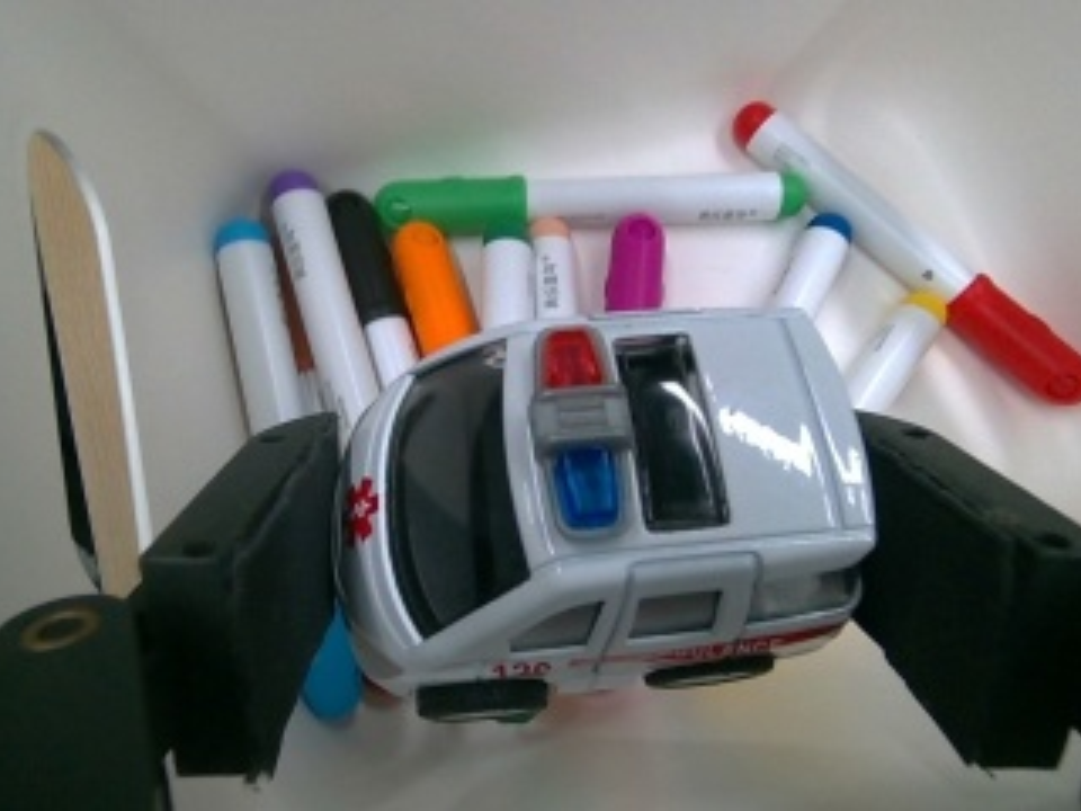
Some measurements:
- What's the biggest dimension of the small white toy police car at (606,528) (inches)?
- 2.4in
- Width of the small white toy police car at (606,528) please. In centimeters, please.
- 4.3cm
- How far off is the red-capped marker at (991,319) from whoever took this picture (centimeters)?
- 21.4cm
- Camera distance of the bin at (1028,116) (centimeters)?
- 20.8cm
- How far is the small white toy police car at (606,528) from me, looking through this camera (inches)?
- 3.0in
